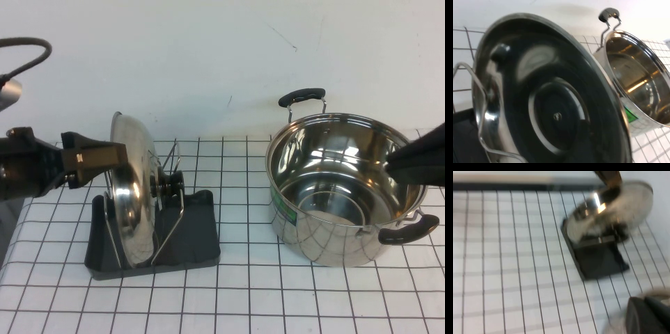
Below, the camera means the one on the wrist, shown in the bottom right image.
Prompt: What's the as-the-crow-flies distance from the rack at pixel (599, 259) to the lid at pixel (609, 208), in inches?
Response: 8.1 in

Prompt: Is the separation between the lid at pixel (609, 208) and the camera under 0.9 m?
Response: yes

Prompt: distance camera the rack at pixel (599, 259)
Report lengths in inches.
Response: 23.2 in

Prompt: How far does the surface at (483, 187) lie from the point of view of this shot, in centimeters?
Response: 62.5 cm

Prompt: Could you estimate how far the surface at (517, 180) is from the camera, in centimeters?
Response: 67.0 cm

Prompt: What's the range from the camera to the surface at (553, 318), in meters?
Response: 0.479 m

